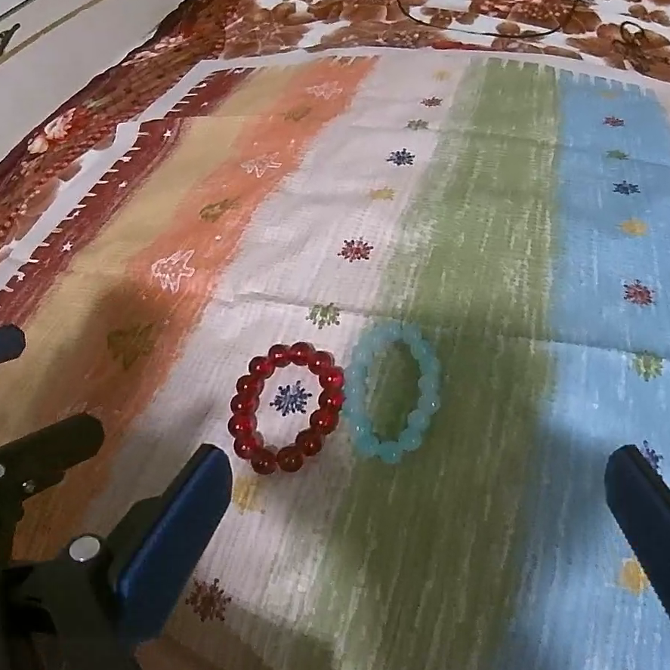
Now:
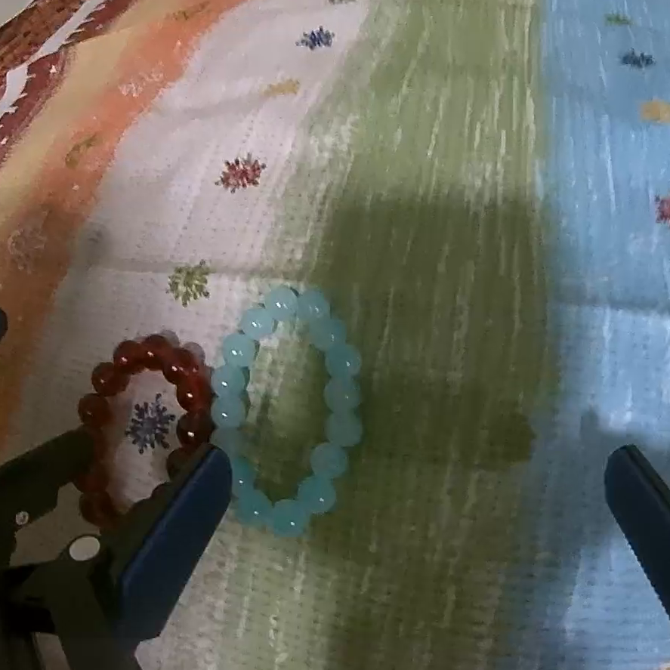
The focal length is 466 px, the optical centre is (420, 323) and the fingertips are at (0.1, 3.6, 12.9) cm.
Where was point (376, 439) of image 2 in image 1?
[447, 410]
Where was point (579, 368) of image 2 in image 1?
[567, 377]
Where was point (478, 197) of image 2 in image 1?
[511, 280]
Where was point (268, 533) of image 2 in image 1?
[374, 461]
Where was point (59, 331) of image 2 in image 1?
[207, 335]
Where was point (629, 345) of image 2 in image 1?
[598, 366]
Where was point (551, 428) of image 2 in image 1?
[549, 410]
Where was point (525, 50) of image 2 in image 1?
[547, 180]
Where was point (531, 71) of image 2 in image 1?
[550, 196]
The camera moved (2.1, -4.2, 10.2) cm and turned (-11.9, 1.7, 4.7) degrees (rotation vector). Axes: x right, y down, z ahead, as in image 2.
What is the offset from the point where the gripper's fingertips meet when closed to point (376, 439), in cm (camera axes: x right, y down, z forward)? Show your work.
Match in image 1: (447, 410)
Lens distortion: small
Corrected for the turn = (447, 410) rotated by (11.9, -1.7, -4.7) degrees = (436, 310)
Parallax in y = 310 - 439 = -129 px
Pixels from centre = 310 - 323 = -13 px
Depth = (focal length * move down - pixels from centre * move ahead) / parallax = (466 * (-4.2) - (-13) * 10.2) / (-129) = (-1957.2 - (-132.6)) / (-129) = -1824.6 / (-129) = 14.1 cm
Right of the camera = (x - centre x) * depth / focal length = (376 - 420) * 14.1 / 466 = -1.3 cm
Down from the camera = (y - centre y) * depth / focal length = (439 - 323) * 14.1 / 466 = 3.5 cm
From the fingertips = (right, down, depth) - fingertips = (-1.3, 3.5, 14.1) - (0.1, 3.6, 12.9) = (-1.4, -0.1, 1.2) cm
Would closing now pinch that exact spot? maybe
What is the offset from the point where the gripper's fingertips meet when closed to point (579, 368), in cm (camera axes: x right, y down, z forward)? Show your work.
Match in image 1: (567, 377)
Lens distortion: small
Corrected for the turn = (567, 377) rotated by (11.9, -1.7, -4.7) degrees = (552, 268)
Parallax in y = 268 - 368 = -100 px
Pixels from centre = 268 - 323 = -55 px
Depth = (focal length * move down - pixels from centre * move ahead) / parallax = (466 * (-4.2) - (-55) * 10.2) / (-100) = (-1957.2 - (-561)) / (-100) = -1396.2 / (-100) = 14.0 cm
Right of the camera: about 5.0 cm
Down from the camera: about 1.4 cm
From the fingertips = (right, down, depth) - fingertips = (5.0, 1.4, 14.0) - (0.1, 3.6, 12.9) = (4.9, -2.2, 1.1) cm
Would closing now pinch that exact spot? no
